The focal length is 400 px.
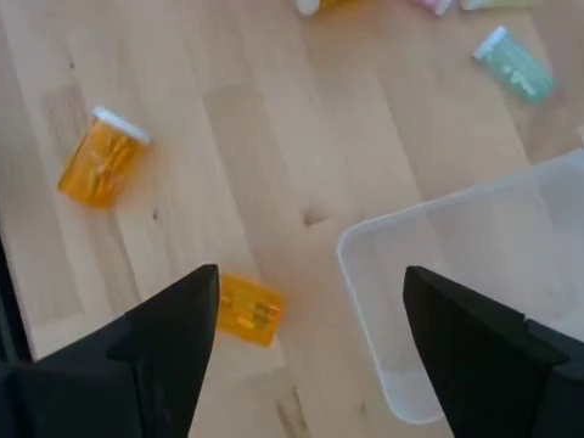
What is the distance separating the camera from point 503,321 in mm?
72

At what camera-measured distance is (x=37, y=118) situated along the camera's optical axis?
0.31m

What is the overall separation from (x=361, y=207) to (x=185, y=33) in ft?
0.68

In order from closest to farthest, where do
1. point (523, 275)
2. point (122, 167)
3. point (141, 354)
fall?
point (141, 354), point (122, 167), point (523, 275)

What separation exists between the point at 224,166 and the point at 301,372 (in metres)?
0.17

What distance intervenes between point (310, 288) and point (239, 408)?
0.11m

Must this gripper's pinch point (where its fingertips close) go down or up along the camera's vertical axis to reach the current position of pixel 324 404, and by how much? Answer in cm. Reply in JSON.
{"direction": "down", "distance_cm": 12.2}

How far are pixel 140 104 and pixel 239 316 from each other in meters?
0.19

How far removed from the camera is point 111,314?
300 mm

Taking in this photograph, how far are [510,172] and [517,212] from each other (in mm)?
33

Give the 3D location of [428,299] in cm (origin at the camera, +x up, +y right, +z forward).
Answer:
(-1.9, 3.1, 9.1)

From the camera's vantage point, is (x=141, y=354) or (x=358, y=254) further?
(x=358, y=254)

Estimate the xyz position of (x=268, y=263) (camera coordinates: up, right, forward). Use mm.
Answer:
(-35, -19, 306)

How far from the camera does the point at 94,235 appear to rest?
1.001ft

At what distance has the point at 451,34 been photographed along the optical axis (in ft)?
1.07

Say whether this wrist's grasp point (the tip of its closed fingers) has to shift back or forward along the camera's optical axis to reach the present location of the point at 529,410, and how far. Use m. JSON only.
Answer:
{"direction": "back", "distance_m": 0.048}

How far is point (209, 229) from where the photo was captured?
307mm

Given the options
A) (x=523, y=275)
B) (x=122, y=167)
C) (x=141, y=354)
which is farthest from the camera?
(x=523, y=275)

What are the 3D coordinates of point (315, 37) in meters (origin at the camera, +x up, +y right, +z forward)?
(0.151, 0.019, 0.325)

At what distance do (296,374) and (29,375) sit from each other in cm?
28.2

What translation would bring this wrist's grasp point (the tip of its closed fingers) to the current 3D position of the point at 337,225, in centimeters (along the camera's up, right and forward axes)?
(1.3, 2.9, 20.0)

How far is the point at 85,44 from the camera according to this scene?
1.052 ft

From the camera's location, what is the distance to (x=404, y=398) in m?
0.30

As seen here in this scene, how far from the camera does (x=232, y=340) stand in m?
0.30

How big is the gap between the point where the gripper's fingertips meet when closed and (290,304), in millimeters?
199

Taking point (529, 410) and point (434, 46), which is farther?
point (434, 46)
